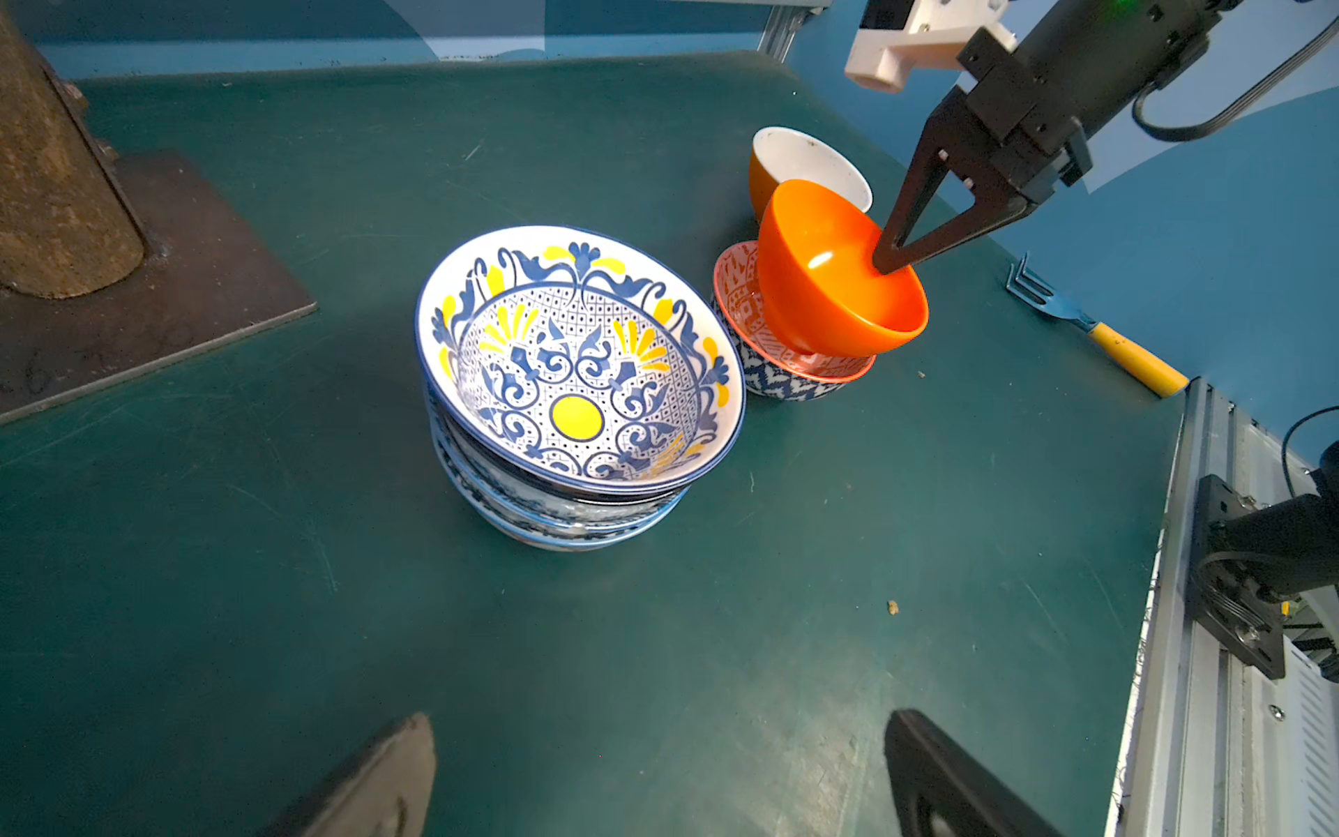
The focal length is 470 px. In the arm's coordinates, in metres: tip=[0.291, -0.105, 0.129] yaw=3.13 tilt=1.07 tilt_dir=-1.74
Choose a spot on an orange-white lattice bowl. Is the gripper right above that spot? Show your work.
Orange-white lattice bowl: at (740, 293)
Going straight down, the gripper lands at: (579, 747)
Offset right in the picture ~ 0.074 m
Offset up in the picture ~ 0.230 m
Picture right, in the arm's axes = (cos(yaw), sin(yaw)) = (cos(3.13), sin(3.13)) = (-1.000, 0.012)
Picture up, in the arm's axes = (-sin(yaw), cos(yaw)) = (-0.012, -1.000)
Move = offset right * picture right + offset up * picture up = 0.074 * (-1.000, 0.012) + 0.230 * (-0.012, -1.000) = (-0.077, -0.229) m
Target = tip + move = (0.291, -0.105) + (-0.077, -0.229) = (0.214, -0.334) m
Length of the move = sqrt((-0.077)**2 + (-0.229)**2) = 0.242 m
Lined up (within 0.02 m)? 0.242 >= 0.02, so no
